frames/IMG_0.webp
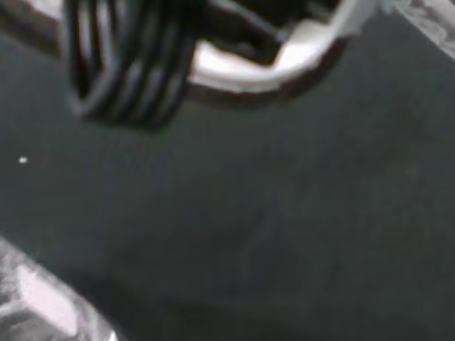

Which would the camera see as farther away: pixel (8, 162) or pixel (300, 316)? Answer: pixel (8, 162)
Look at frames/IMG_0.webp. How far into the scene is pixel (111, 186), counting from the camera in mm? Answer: 286
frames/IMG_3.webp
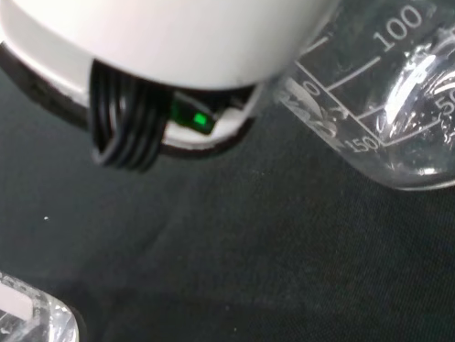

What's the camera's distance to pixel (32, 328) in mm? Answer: 183
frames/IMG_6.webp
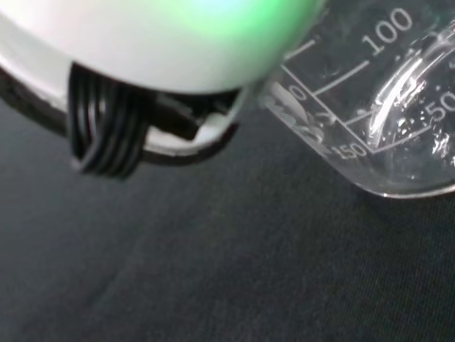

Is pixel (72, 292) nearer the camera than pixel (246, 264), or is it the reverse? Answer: pixel (246, 264)
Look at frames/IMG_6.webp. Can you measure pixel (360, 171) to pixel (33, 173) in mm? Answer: 233
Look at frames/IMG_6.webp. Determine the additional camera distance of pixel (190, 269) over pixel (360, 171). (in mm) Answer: 32
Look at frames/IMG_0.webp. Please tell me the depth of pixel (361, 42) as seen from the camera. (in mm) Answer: 267
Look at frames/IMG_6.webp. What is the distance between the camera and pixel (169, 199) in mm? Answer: 200
